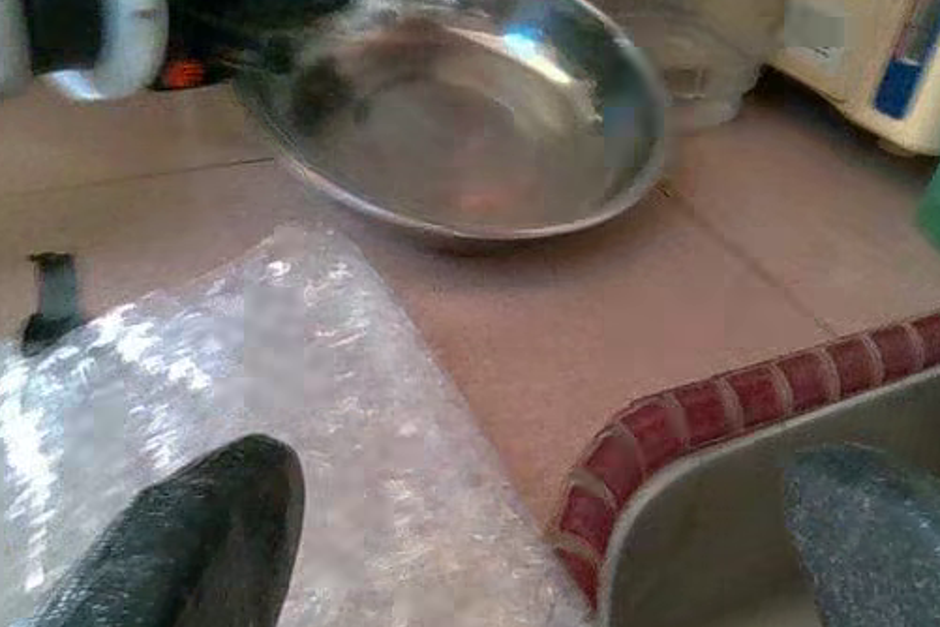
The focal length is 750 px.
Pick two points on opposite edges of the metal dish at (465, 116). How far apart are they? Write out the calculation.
Actual size ≈ 15.6 cm
Edge pixels: (266, 122), (667, 110)
Size in pixels = sqrt((667 - 266)^2 + (122 - 110)^2) = 401 px
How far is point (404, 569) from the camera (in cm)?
15.1
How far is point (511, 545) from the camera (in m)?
0.155
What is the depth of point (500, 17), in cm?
33.3
